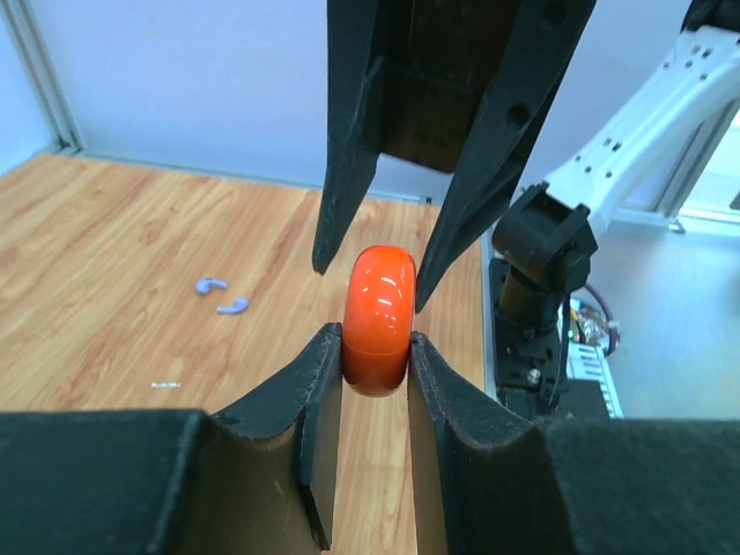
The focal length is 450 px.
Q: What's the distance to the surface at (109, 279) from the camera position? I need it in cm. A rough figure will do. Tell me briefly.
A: In this image, the depth of the surface at (109, 279) is roughly 51 centimeters.
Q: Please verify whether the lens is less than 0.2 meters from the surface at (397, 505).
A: No
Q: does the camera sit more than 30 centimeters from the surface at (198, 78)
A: Yes
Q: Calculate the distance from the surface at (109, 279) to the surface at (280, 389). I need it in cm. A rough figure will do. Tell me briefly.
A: The real-world distance between the surface at (109, 279) and the surface at (280, 389) is approximately 51 centimeters.
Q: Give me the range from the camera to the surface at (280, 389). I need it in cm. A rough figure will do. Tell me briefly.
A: The estimated depth of the surface at (280, 389) from the camera is 9 centimeters.
